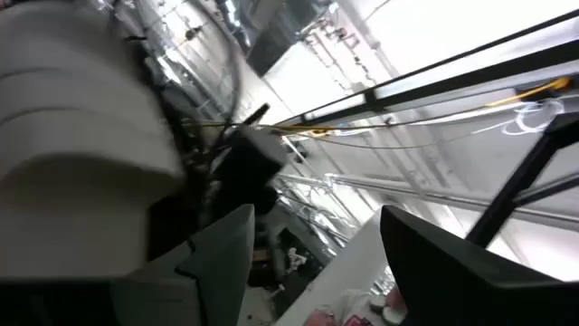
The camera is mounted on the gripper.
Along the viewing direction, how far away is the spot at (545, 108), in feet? 5.7 ft
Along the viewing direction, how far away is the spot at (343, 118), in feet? 7.3 ft
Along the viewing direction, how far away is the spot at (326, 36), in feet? 9.0 ft
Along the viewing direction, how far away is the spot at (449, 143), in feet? 8.6 ft
